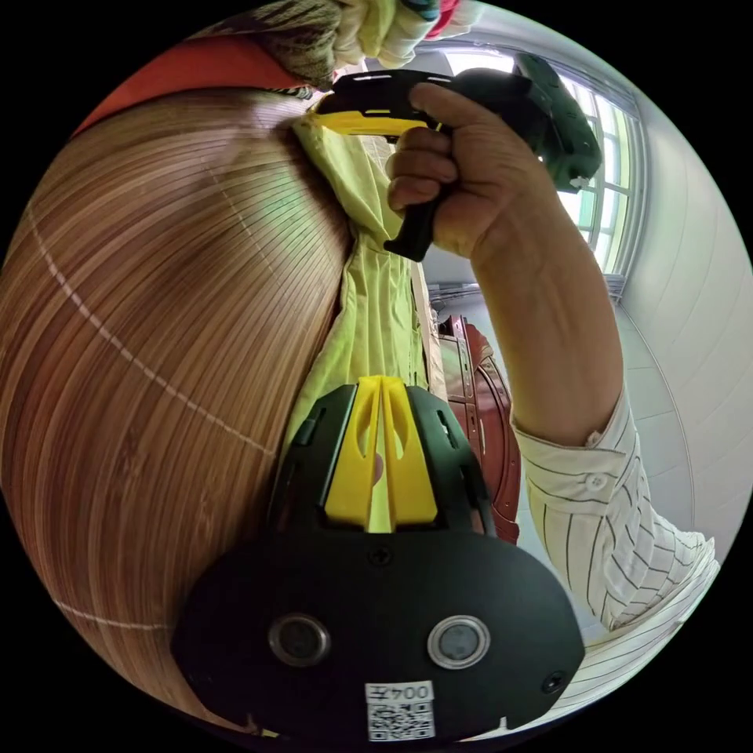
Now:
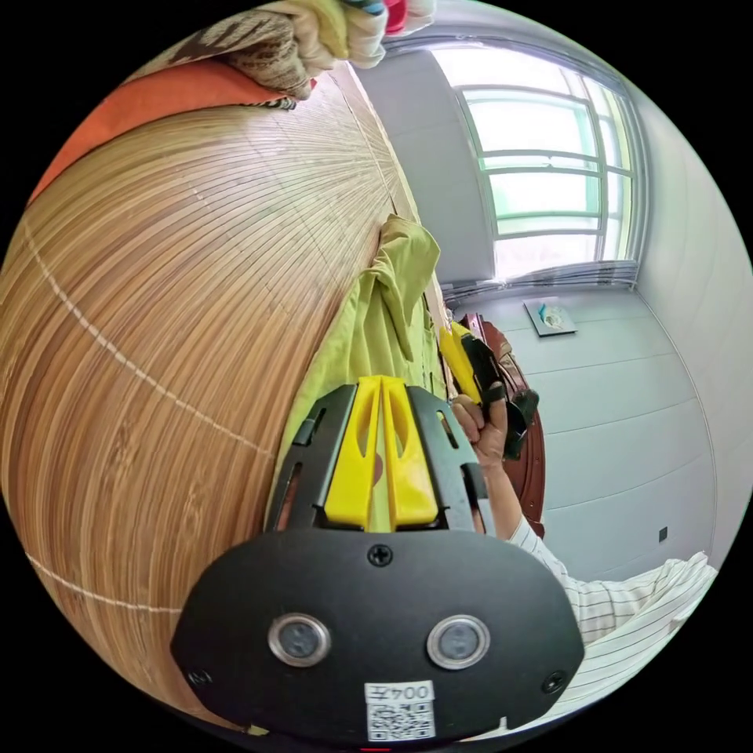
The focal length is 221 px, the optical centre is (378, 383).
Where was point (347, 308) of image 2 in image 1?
[350, 307]
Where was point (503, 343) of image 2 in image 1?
[485, 346]
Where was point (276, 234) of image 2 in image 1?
[287, 227]
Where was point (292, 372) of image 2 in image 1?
[298, 372]
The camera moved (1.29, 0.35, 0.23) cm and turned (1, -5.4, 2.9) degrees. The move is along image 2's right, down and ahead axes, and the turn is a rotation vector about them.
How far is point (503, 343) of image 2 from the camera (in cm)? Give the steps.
Same point in image 1: (485, 346)
Lens distortion: too large to triangulate
Estimated depth ≈ 181.8 cm
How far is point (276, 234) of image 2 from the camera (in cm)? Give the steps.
Same point in image 1: (287, 227)
Lens distortion: too large to triangulate
Estimated depth ≈ 9.5 cm
